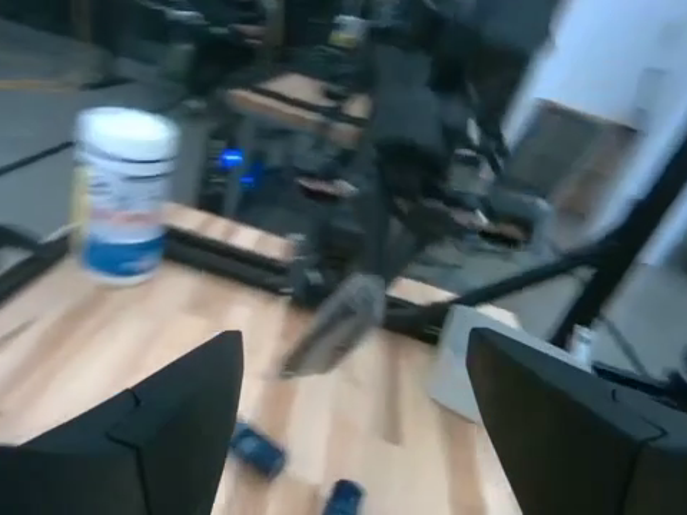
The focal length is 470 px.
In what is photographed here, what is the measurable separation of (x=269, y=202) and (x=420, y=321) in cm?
222.3

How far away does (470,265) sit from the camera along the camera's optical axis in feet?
8.789

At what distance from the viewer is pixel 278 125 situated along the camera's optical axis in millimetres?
1920

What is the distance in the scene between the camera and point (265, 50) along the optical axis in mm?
4082

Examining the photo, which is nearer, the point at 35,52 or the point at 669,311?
the point at 669,311

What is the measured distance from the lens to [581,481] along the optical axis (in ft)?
0.232

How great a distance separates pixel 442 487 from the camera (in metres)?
0.495

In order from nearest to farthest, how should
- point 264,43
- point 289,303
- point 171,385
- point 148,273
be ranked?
point 171,385
point 148,273
point 289,303
point 264,43

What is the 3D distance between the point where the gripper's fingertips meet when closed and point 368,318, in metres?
0.187

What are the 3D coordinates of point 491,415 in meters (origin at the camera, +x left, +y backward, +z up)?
(-0.031, -0.097, -0.033)

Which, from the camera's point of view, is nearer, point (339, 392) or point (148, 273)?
point (339, 392)

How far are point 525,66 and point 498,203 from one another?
92 millimetres

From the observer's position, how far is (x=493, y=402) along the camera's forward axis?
96 mm

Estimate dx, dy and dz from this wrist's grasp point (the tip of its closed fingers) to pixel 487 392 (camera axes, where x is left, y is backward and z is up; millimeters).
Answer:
(-26, 11, -8)

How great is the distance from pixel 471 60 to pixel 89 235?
0.492m

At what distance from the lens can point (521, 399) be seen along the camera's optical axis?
3.37 inches

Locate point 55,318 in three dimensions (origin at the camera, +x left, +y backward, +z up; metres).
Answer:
(0.340, -0.525, -0.072)

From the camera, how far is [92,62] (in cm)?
442.9

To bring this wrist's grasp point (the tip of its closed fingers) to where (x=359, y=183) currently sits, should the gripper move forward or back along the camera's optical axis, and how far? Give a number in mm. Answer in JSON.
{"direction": "forward", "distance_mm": 238}

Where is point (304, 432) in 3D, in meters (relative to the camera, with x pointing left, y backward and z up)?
(0.043, -0.499, -0.190)

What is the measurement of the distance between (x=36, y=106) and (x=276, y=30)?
2.074 m

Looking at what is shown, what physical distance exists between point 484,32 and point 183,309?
48.7cm

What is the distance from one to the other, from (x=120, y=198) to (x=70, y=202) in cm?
236.4

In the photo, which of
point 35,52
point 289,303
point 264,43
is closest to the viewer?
point 289,303

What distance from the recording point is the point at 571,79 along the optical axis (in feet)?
13.710

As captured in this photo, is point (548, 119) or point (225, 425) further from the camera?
point (548, 119)

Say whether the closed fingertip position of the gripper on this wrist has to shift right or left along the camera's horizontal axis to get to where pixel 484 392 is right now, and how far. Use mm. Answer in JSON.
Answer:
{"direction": "right", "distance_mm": 26}
